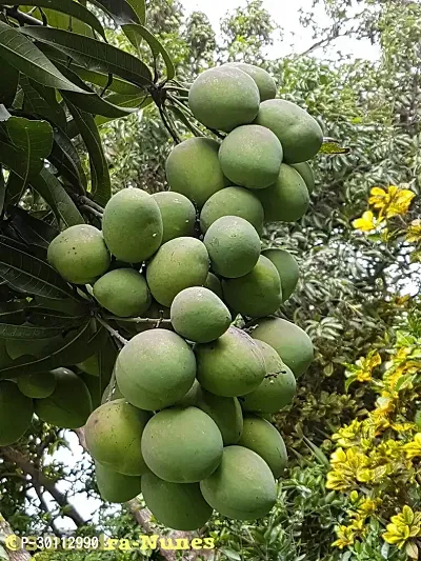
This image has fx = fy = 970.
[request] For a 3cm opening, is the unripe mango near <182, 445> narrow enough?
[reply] No.
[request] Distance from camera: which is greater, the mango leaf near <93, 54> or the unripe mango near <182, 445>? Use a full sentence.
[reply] Comparing how far the mango leaf near <93, 54> and the unripe mango near <182, 445> are from the camera, the farther is the mango leaf.
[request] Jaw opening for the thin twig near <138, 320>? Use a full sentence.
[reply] Width-wise, the thin twig near <138, 320> comes in at 0.4cm.
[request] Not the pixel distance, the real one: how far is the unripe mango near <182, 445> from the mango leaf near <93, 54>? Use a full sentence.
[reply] The distance from the unripe mango near <182, 445> to the mango leaf near <93, 54> is 52.3cm.
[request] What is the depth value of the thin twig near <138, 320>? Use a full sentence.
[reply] The camera sees the thin twig near <138, 320> at a depth of 101.9cm.
